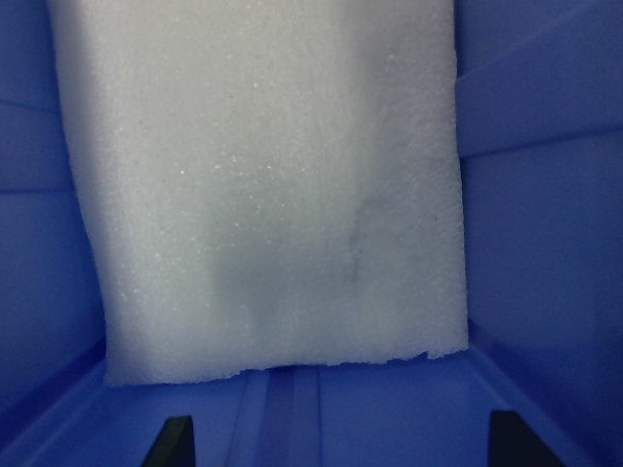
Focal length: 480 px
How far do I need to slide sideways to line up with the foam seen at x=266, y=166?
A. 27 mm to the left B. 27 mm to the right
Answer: A
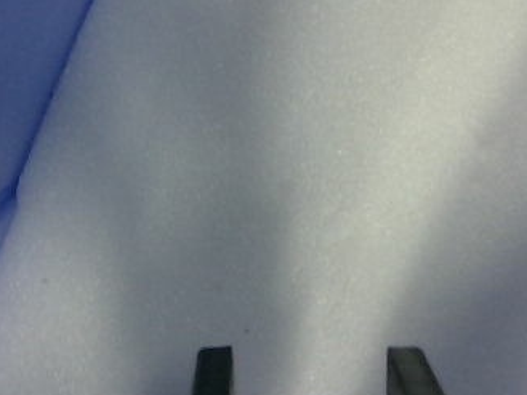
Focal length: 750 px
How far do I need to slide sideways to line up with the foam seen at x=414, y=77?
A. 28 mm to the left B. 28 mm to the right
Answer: B
